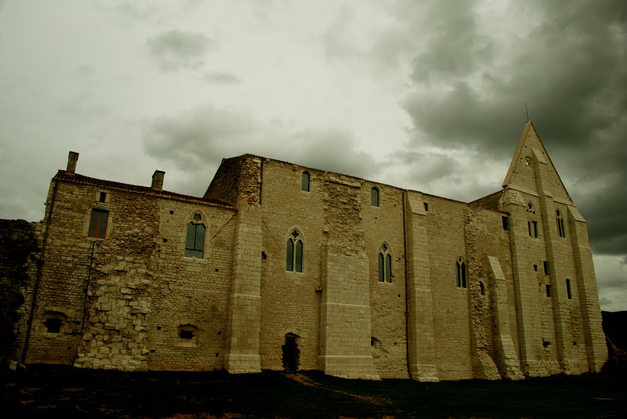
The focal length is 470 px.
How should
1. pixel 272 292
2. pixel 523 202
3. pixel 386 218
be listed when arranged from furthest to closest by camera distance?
pixel 523 202
pixel 386 218
pixel 272 292

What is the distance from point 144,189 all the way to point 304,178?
8.41 m

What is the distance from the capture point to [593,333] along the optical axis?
33281 millimetres

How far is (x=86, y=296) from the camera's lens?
63.3 ft

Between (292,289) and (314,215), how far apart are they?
429cm

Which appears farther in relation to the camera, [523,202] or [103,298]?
[523,202]

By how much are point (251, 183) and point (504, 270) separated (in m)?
18.7

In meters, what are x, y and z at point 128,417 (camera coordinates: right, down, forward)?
(-4.98, 5.60, 12.58)

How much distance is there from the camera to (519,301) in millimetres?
31172

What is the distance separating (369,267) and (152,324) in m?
12.1

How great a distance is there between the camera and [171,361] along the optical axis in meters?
20.2

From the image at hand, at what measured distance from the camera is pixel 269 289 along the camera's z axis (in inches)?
910

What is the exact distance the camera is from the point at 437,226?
2970 centimetres

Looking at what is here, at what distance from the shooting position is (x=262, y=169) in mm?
24672

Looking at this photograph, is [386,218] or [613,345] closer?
[386,218]

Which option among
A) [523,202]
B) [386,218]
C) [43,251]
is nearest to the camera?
[43,251]

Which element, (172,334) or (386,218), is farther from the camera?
(386,218)

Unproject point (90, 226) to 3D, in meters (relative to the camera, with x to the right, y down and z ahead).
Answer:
(-9.62, 0.74, 20.16)

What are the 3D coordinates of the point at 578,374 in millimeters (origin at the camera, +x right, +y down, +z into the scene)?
(17939, 11158, 31672)

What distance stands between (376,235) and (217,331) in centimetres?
1075

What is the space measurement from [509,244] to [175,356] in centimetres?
2356

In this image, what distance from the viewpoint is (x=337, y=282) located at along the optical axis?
961 inches

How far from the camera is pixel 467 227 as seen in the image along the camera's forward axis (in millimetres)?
30859
